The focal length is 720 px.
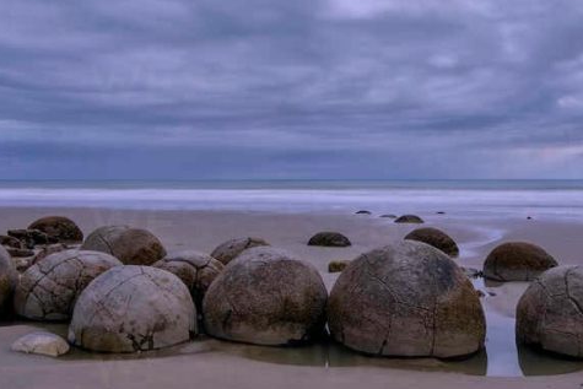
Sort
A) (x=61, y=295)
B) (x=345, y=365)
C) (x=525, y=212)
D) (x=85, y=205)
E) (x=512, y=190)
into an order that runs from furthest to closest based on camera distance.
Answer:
(x=512, y=190), (x=85, y=205), (x=525, y=212), (x=61, y=295), (x=345, y=365)

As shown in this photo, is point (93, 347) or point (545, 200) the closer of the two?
point (93, 347)

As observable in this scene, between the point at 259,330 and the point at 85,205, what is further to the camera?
the point at 85,205

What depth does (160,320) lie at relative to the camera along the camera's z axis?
6690 mm

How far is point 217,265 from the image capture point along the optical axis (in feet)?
28.1

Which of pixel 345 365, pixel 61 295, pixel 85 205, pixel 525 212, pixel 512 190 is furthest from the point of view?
pixel 512 190

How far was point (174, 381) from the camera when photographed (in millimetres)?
5733

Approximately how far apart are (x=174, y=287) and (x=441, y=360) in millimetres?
2562

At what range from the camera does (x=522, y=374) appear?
6211 mm

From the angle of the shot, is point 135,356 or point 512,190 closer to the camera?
point 135,356

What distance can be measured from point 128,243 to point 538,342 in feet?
19.0

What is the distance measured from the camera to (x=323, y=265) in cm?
1320

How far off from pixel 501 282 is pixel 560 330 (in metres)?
4.77

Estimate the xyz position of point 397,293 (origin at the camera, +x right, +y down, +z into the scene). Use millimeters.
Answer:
(962, 892, 6661)

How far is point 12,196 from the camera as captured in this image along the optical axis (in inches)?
2004

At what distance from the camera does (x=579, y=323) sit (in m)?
6.64

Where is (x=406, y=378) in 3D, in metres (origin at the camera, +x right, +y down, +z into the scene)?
(0.93, 1.47, 5.98)

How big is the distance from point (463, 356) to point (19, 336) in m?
4.18

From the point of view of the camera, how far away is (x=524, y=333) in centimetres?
716

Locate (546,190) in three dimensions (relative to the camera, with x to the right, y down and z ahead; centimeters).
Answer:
(2377, -37, 6704)

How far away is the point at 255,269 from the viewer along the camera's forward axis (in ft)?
23.6

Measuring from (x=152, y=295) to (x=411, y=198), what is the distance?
4285cm

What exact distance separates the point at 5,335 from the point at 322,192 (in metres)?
55.2
